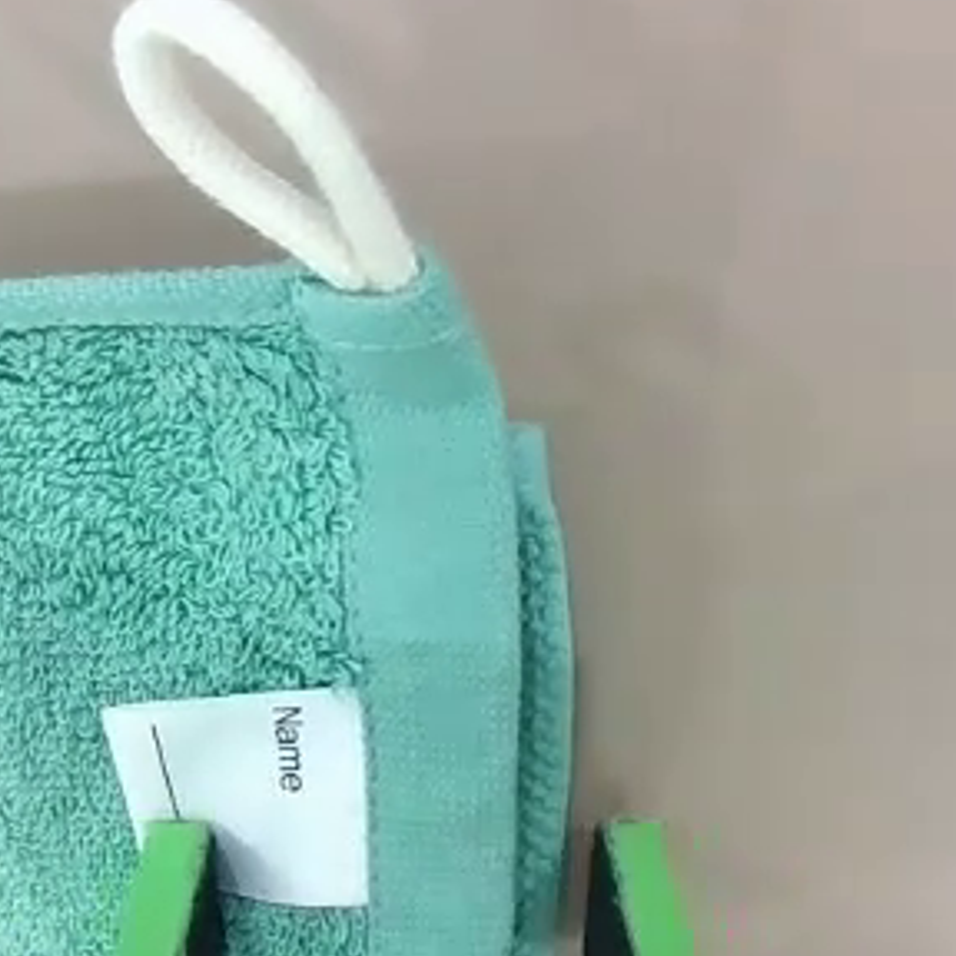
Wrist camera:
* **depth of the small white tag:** 14.3 cm.
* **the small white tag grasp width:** 3.0 cm.
